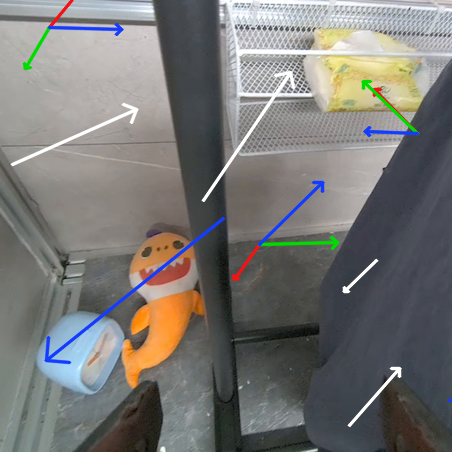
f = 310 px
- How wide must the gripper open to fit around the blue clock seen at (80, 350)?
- 107 mm
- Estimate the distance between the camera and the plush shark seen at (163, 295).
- 503 mm
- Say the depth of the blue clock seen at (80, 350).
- 415 mm
